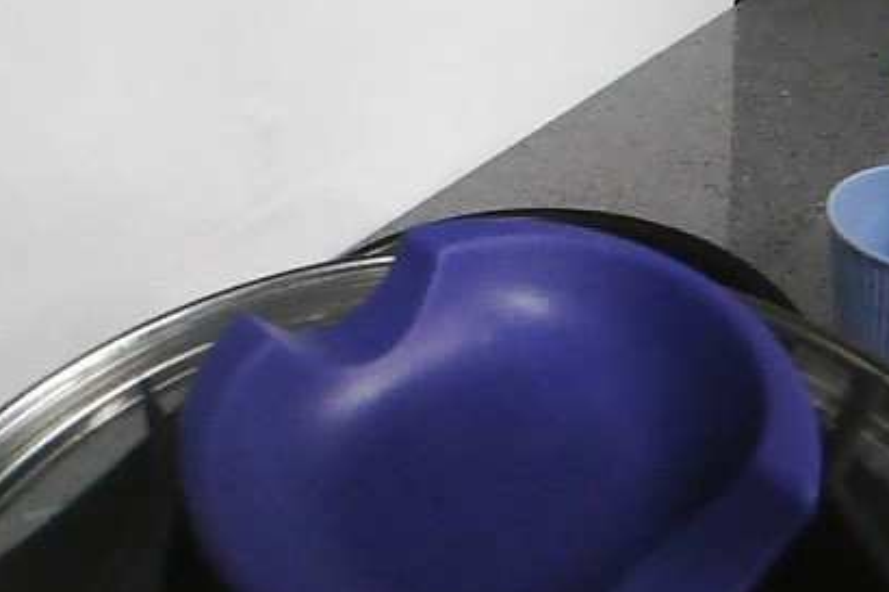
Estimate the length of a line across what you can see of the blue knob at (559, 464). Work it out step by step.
True size ≈ 5.1 cm
Edges: (181, 464), (822, 464)
Size in the image = 822 − 181 = 641 px
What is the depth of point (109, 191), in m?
0.494
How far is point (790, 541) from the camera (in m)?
0.082
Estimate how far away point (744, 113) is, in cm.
74.9
